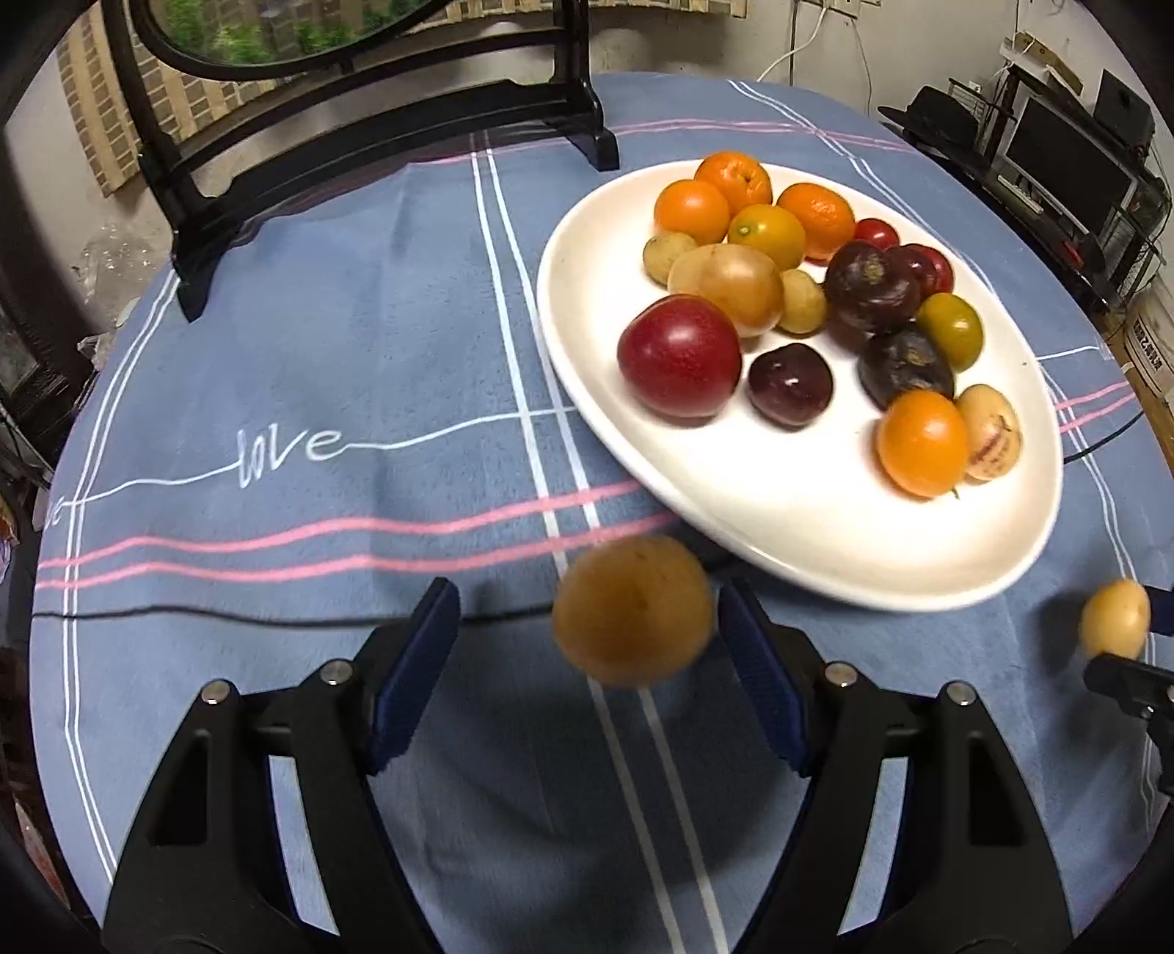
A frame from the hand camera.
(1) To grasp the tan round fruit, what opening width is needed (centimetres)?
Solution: 4.4 cm
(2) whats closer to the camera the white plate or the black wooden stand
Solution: the white plate
